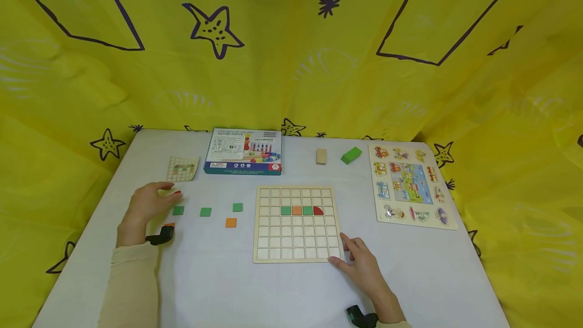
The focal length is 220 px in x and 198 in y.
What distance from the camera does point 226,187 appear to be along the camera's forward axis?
2.017 ft

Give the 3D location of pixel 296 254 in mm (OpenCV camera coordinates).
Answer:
(21, 245, 526)

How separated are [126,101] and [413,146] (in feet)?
2.931

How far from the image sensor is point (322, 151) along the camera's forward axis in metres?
0.705

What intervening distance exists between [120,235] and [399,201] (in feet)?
2.236

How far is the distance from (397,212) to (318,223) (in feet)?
0.739

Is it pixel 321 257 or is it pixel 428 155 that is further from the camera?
pixel 428 155

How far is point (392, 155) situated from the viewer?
27.88 inches

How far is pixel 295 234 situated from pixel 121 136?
630 millimetres

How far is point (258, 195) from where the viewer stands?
606 mm

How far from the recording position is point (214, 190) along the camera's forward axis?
0.607 metres

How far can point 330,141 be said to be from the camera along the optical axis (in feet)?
2.422

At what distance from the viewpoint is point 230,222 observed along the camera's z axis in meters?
0.562

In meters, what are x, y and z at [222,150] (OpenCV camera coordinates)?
(-0.199, -0.049, 0.651)

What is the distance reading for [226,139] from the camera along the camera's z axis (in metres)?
0.671

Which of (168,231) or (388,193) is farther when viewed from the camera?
(388,193)

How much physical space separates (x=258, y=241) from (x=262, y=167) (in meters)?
0.222

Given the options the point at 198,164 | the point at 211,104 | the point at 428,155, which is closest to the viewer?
the point at 211,104

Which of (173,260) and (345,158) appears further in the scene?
(345,158)

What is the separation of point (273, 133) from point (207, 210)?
0.324m

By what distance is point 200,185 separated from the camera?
0.615 metres

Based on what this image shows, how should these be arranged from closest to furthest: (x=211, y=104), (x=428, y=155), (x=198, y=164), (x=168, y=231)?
(x=168, y=231) → (x=211, y=104) → (x=198, y=164) → (x=428, y=155)

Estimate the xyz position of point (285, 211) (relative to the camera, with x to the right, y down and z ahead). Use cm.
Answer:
(-0.6, 14.2, 58.7)
